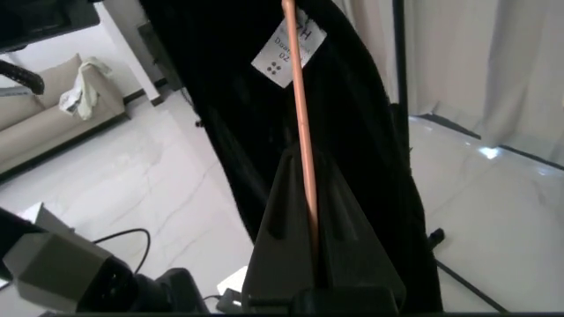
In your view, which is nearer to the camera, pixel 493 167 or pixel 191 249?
pixel 493 167

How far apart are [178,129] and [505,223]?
2.510 m

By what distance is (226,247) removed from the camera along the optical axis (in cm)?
145.9

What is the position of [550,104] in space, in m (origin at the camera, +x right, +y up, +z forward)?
(1.081, 0.214, 1.119)

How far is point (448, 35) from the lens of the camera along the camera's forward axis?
4.306ft

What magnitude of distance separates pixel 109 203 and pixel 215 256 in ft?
3.901

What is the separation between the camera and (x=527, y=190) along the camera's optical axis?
117.6cm

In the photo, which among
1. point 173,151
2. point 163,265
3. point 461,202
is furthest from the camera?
point 173,151

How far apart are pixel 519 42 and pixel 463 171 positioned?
0.577 metres

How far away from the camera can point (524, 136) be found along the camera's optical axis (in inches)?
50.33

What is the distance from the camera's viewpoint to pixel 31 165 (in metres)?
3.234

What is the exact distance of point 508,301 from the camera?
3.054 ft

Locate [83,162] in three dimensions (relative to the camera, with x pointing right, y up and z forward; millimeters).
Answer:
(-1992, -44, 2912)

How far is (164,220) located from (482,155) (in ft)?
5.881

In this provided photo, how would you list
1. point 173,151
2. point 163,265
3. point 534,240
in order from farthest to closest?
point 173,151 → point 163,265 → point 534,240

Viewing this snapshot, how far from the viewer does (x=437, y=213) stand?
1.247 m

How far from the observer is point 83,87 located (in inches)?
111.20

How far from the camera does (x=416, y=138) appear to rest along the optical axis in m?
1.608

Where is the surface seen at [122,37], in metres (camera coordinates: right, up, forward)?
(-1.692, 1.313, 3.086)

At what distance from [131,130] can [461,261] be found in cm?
315.1

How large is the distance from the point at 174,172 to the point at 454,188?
1812 mm

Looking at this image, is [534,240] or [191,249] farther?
[191,249]

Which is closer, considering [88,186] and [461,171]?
[461,171]
